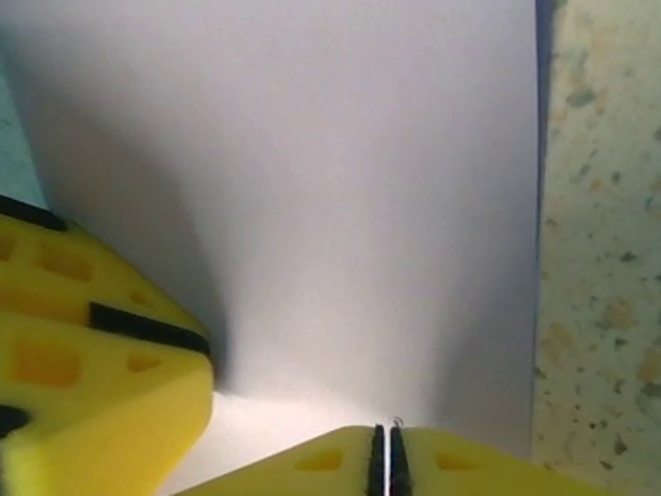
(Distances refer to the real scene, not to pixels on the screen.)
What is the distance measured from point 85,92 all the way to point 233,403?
0.209ft

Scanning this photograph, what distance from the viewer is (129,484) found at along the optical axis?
10.5 centimetres

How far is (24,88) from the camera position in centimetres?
13.7

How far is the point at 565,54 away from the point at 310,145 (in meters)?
0.04

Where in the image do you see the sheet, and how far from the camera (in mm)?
(290, 47), 96 mm

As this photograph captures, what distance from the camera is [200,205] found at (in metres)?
0.12

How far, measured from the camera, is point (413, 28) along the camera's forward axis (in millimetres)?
84

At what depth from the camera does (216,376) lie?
0.13 metres

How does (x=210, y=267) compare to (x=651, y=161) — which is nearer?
(x=651, y=161)

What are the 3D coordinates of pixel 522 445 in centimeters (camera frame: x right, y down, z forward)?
(2.6, 2.7, 9.2)

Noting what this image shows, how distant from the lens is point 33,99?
136 millimetres

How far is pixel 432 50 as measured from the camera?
0.275 ft

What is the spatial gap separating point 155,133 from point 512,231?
0.07 m

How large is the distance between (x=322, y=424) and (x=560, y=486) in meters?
0.05

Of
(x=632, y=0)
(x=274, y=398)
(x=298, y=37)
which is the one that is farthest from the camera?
(x=274, y=398)

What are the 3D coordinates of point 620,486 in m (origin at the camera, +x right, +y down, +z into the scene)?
(0.037, 0.031, 0.085)

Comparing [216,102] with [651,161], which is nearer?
[651,161]

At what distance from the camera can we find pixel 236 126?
4.20 inches
